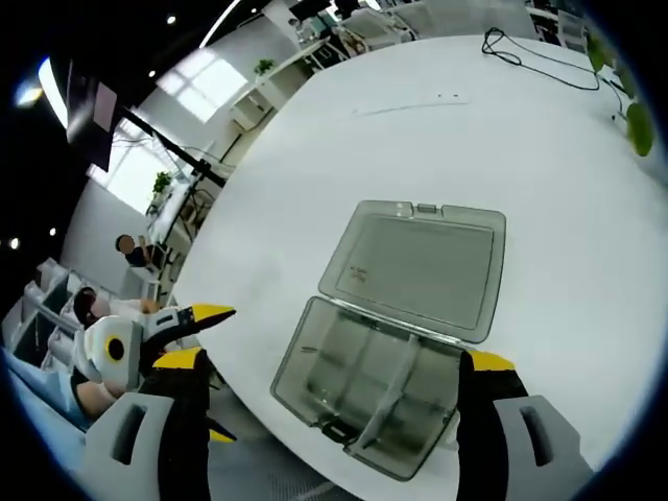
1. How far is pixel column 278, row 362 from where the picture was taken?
~25.4 cm
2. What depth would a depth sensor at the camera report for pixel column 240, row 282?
~37.1 cm
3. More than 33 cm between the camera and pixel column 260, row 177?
Yes
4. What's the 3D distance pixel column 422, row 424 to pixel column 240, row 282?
~35.1 cm
